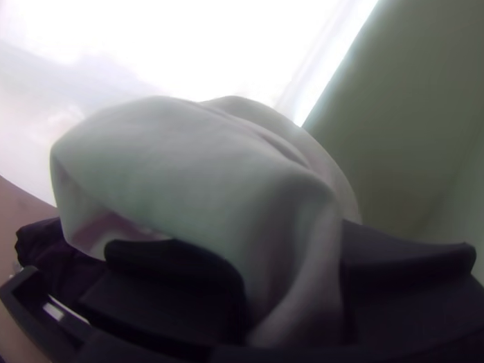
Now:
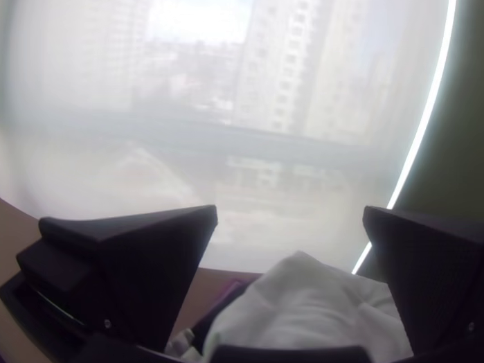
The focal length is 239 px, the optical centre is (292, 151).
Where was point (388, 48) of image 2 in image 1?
[269, 48]
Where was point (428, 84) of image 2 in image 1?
[308, 91]
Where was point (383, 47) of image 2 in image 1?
[264, 46]
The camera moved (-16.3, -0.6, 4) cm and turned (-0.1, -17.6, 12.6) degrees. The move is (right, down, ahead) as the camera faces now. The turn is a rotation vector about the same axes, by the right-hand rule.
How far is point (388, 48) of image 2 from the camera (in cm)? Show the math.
Match in image 1: (269, 48)
Lens distortion: too large to triangulate
Estimated depth ≈ 47.2 cm
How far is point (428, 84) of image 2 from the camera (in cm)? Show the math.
Match in image 1: (308, 91)
Lens distortion: too large to triangulate
Estimated depth ≈ 51.6 cm
